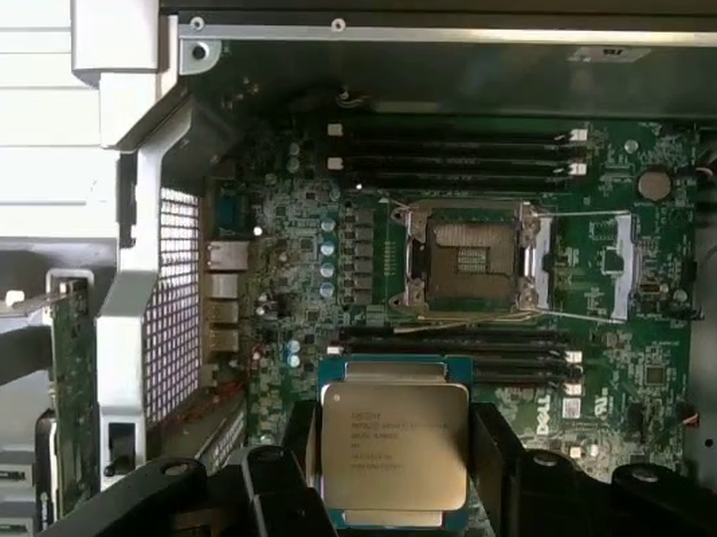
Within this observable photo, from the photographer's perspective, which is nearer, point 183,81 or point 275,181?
point 183,81

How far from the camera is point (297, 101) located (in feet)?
1.02

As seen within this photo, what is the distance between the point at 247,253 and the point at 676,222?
0.27 meters

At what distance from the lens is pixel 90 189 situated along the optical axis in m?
0.36

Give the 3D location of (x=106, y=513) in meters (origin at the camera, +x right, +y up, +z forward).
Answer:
(-0.039, -0.038, 0.081)

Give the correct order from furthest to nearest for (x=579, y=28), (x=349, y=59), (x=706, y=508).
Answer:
(x=349, y=59) > (x=579, y=28) > (x=706, y=508)

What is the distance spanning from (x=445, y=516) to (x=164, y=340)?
0.15 m

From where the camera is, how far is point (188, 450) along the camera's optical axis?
241 mm

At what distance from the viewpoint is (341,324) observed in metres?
0.34

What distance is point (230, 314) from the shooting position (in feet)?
1.07

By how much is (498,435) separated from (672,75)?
0.20 metres

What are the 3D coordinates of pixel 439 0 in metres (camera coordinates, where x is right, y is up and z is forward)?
(0.029, 0.095, 0.186)

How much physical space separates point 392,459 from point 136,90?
0.511 feet

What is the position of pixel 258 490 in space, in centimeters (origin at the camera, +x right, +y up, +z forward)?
(-1.7, -3.8, 9.0)

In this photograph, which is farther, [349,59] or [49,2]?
[49,2]

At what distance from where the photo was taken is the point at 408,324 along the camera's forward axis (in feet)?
1.13

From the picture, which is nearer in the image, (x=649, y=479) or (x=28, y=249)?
(x=649, y=479)

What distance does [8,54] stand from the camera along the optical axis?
1.168 ft

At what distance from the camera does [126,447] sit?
0.20 meters

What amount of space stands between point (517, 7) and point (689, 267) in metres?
0.24

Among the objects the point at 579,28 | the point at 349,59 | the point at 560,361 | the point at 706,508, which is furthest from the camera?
the point at 560,361

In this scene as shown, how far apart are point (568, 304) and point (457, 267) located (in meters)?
0.08

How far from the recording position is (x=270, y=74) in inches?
9.73
